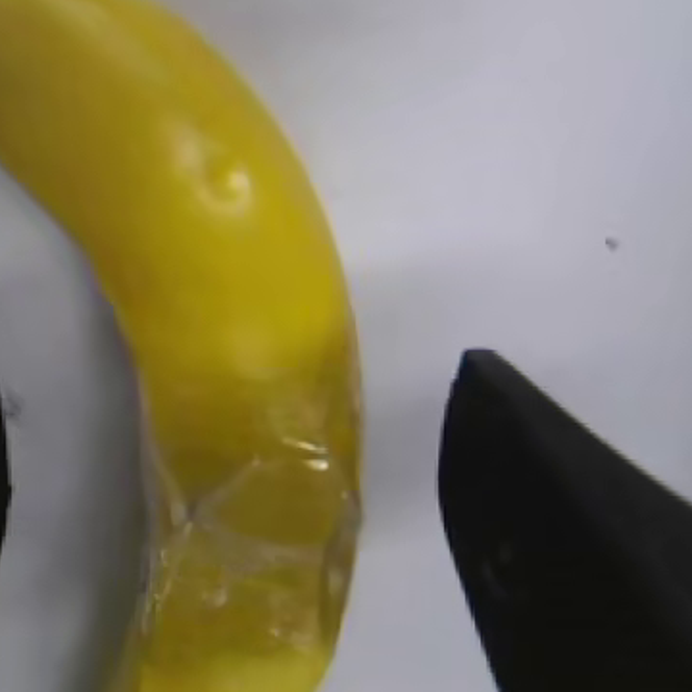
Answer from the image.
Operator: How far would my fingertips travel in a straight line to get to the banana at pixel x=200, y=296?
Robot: Approximately 1.0 inches
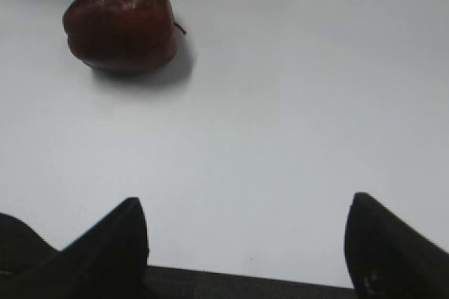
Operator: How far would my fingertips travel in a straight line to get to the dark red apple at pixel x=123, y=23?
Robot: Approximately 7.9 inches
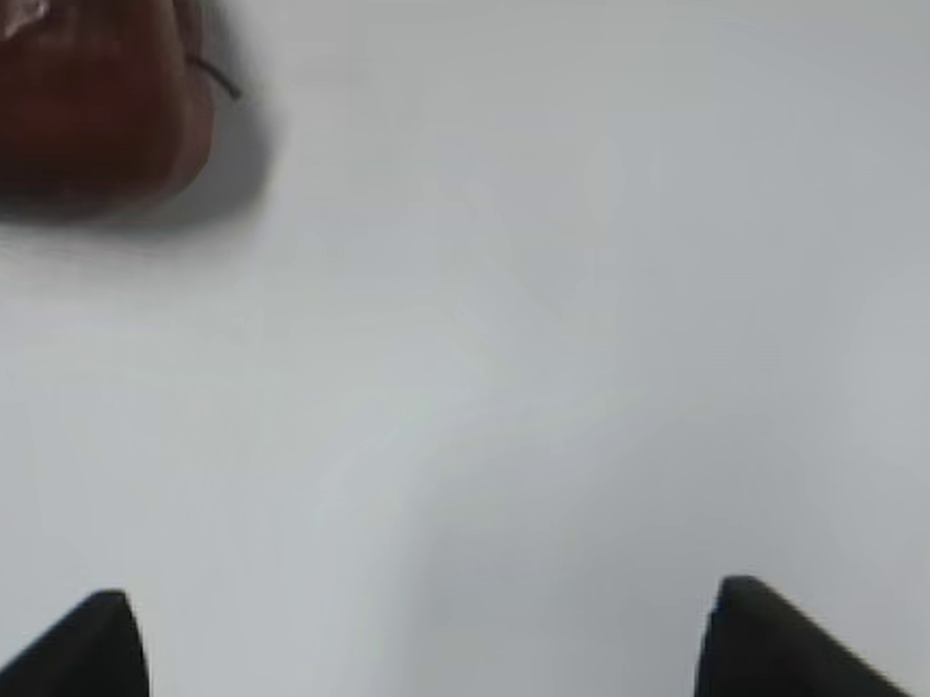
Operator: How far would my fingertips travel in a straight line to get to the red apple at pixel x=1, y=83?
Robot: Approximately 5.8 inches
